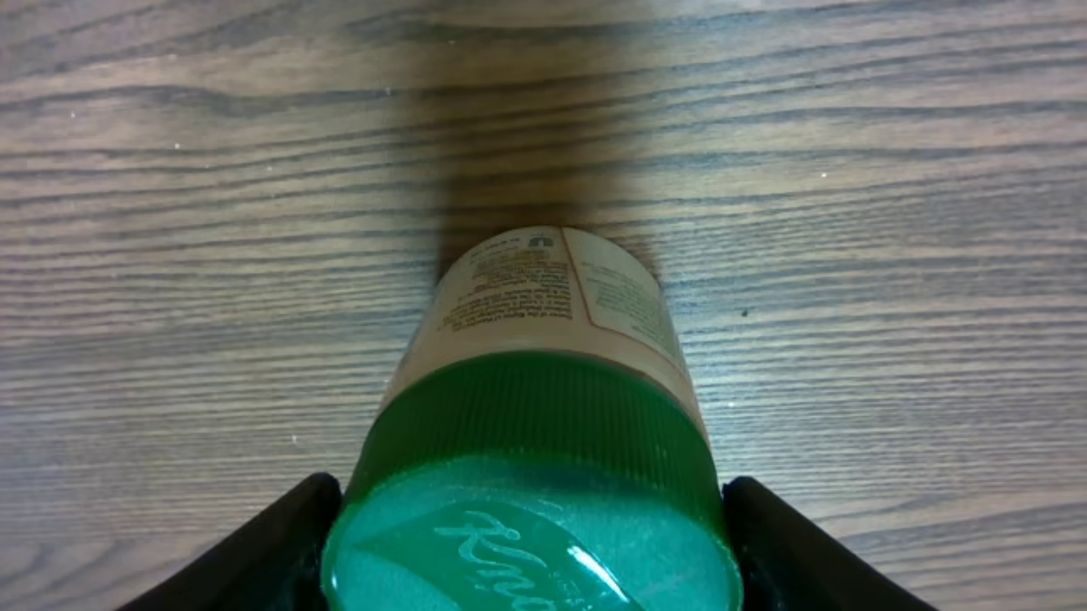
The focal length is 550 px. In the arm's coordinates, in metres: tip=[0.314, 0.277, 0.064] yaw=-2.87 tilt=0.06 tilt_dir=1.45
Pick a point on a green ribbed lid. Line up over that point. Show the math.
Green ribbed lid: pixel (549, 426)
Spot straight below the gripper: (545, 309)
Error right in the picture ~ 0.002 m
Error up in the picture ~ 0.026 m, ignoring height (the point only appears below the landing spot because of the viewpoint)
Picture right, in the arm's axes = (cos(yaw), sin(yaw)) = (cos(-2.87), sin(-2.87)) = (-0.963, -0.268)
Picture up, in the arm's axes = (-sin(yaw), cos(yaw)) = (0.268, -0.963)
Move = error right * picture right + error up * picture up = 0.002 * (-0.963, -0.268) + 0.026 * (0.268, -0.963) = (0.005, -0.026) m
New position = tip + move = (0.314, 0.277) + (0.005, -0.026) = (0.319, 0.251) m
Distance to move = sqrt(0.005**2 + (-0.026)**2) = 0.026 m
Lined up before the move (within 0.02 m)? 0.026 >= 0.02, so no
